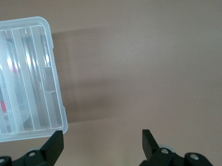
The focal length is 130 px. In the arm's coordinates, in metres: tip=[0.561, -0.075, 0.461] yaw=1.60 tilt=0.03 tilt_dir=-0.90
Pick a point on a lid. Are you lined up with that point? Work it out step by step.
Lid: pixel (31, 76)
Going straight down, the gripper lands at: (110, 83)
Gap right in the image ≈ -0.286 m
Gap up in the image ≈ 0.047 m
Image right, in the arm's axes = (cos(yaw), sin(yaw)) = (cos(1.60), sin(1.60)) = (-0.029, 1.000)
Image up, in the arm's axes = (-sin(yaw), cos(yaw)) = (-1.000, -0.029)
Move = gap right × image right + gap up × image up = -0.286 × (-0.029, 1.000) + 0.047 × (-1.000, -0.029) = (-0.039, -0.287) m
New position = tip + move = (0.561, -0.075) + (-0.039, -0.287) = (0.522, -0.362) m
Length of the move = √((-0.039)² + (-0.287)²) = 0.290 m
Lined up (within 0.02 m)? 0.290 ≥ 0.02, so no
